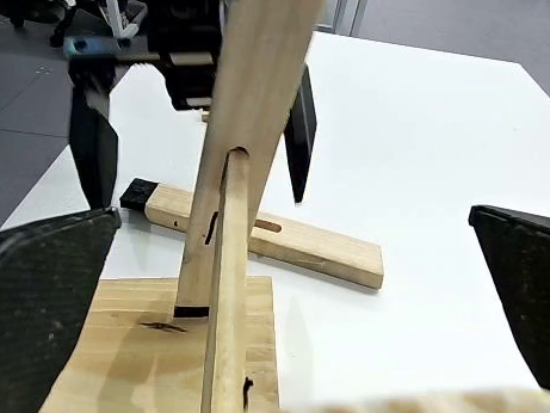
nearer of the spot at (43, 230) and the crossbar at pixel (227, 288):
The spot at (43, 230)
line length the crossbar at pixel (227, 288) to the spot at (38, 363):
6 centimeters
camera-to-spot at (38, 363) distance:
7 centimeters
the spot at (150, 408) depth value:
22 centimeters
